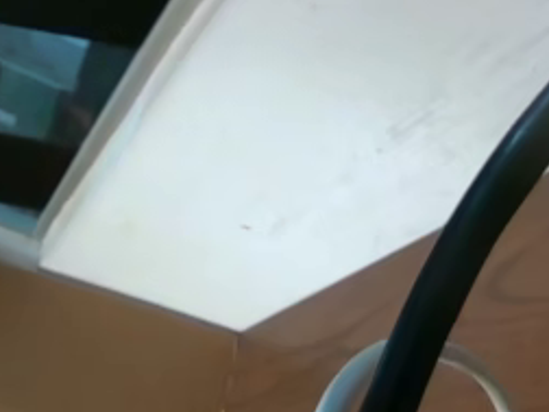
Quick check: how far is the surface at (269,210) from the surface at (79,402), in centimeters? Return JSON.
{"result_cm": 45.0}

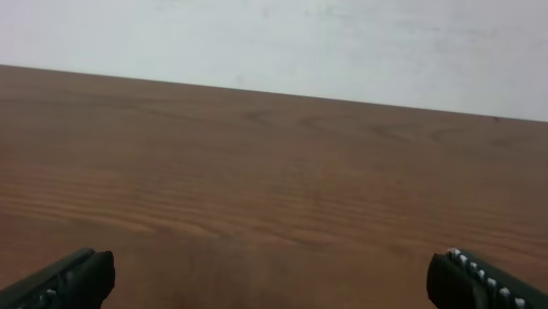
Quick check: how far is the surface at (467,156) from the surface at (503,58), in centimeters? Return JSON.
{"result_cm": 20.8}

